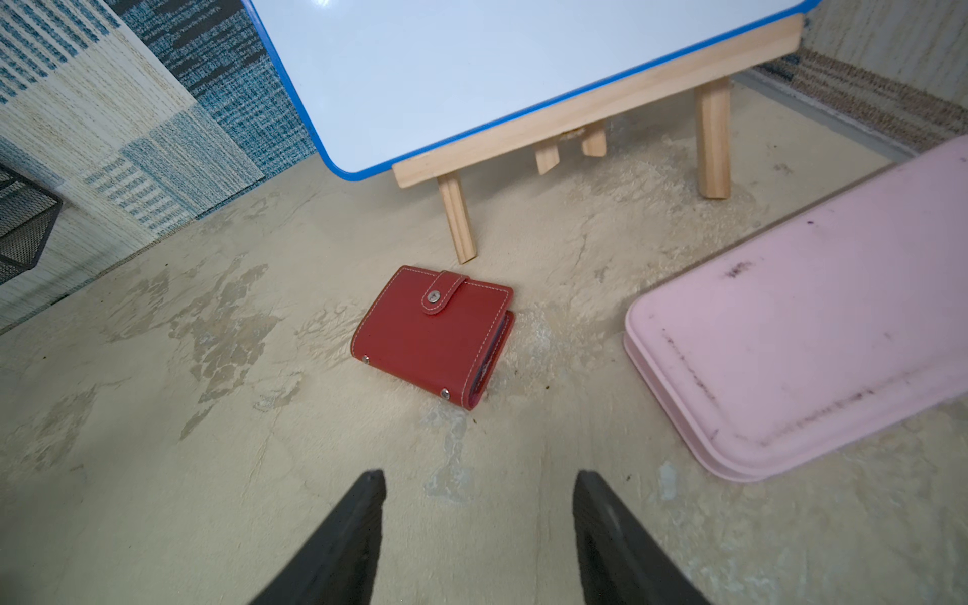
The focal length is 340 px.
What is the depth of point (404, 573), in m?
0.181
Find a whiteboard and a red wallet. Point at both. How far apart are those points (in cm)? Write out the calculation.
Whiteboard: at (398, 74), depth ≈ 20.7 cm
Red wallet: at (435, 326), depth ≈ 23.6 cm
Gap in the image plane ≈ 14.7 cm
Depth gap = 23.6 - 20.7 = 2.9 cm
Distance = √(gap in the image plane² + depth gap²) = √(14.7² + 2.9²) = 15.0 cm
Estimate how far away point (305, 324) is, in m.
0.310
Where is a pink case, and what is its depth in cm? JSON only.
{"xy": [804, 341], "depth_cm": 14.8}
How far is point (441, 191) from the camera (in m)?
0.247
